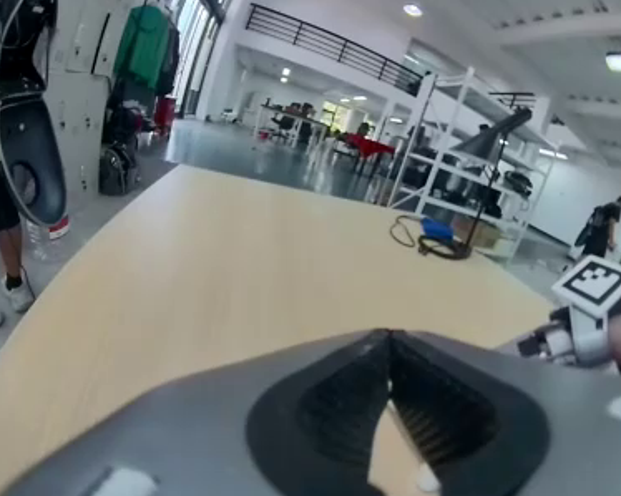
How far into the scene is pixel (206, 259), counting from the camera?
41.3 cm

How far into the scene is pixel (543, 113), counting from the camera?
220.0 cm

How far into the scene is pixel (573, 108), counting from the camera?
200.3 cm

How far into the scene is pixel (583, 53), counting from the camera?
108.6 cm

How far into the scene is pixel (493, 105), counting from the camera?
175.9 cm

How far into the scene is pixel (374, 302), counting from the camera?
41.4 cm

